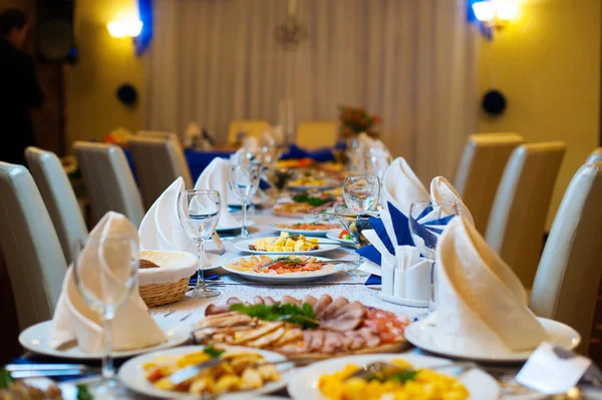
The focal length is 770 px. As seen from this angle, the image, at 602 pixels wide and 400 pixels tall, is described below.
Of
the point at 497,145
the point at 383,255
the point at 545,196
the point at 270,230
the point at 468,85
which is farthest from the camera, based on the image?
the point at 468,85

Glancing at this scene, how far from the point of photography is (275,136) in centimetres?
558

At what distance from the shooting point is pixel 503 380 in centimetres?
100

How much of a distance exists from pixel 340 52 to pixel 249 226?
629 centimetres

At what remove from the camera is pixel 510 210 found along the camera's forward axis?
2.90 m

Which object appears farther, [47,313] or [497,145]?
[497,145]

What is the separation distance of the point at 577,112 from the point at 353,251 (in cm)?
607

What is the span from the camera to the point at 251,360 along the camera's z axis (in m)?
0.96

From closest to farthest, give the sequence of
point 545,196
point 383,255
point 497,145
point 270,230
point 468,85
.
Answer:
1. point 383,255
2. point 270,230
3. point 545,196
4. point 497,145
5. point 468,85

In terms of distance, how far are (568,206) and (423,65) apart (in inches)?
261

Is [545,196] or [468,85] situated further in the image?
[468,85]

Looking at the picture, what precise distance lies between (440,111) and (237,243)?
6379 mm

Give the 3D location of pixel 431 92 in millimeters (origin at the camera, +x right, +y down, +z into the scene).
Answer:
(1390, -1140, 8188)

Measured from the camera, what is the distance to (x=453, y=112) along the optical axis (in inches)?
309

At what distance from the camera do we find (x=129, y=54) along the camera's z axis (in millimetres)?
8938

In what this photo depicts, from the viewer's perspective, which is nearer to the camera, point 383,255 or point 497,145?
point 383,255

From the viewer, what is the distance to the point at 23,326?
1975 mm

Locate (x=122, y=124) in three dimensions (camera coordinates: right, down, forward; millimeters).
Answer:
(-2096, -886, 9078)

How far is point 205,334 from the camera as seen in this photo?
1.12 m

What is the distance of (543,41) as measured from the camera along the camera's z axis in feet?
24.4

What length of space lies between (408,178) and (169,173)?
197cm

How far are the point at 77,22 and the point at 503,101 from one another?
16.1ft

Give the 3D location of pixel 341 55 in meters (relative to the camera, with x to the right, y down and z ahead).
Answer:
(0.44, -1.58, 8.45)
